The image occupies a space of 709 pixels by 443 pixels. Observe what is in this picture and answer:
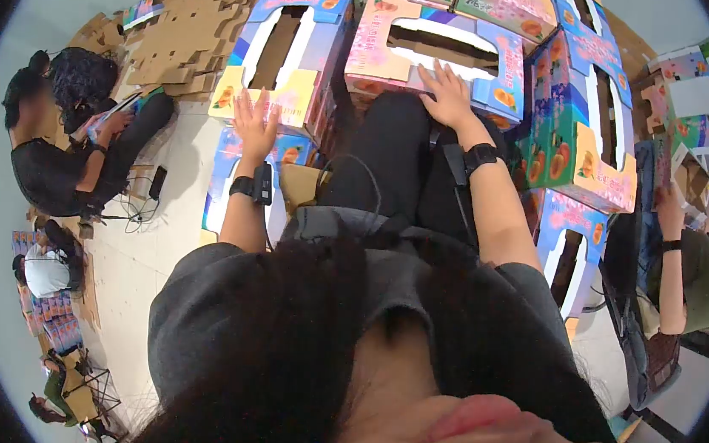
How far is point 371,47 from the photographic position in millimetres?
459

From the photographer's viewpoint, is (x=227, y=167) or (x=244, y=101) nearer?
(x=244, y=101)

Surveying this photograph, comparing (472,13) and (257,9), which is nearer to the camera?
(472,13)

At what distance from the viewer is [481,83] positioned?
1.460 ft

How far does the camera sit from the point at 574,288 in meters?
0.447

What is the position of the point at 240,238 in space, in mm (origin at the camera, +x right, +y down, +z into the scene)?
(-180, 27, 383)

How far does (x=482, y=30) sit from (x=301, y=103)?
456 mm

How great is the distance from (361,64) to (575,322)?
796mm

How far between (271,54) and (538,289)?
73.7 cm

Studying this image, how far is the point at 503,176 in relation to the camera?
33.9cm

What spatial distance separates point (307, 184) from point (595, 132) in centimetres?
61.8

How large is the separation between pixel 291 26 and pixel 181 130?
0.802m

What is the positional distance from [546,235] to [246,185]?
1.983 feet

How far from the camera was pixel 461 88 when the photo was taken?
17.33 inches

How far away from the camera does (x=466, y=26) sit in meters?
0.435

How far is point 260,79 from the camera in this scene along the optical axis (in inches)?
22.06

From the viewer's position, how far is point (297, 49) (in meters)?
0.477

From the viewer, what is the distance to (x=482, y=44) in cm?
43.5

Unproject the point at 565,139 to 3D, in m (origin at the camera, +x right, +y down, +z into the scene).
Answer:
(0.426, -0.160, 0.376)

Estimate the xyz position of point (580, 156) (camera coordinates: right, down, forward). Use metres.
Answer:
(0.426, -0.117, 0.342)

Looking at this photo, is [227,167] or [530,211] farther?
[227,167]
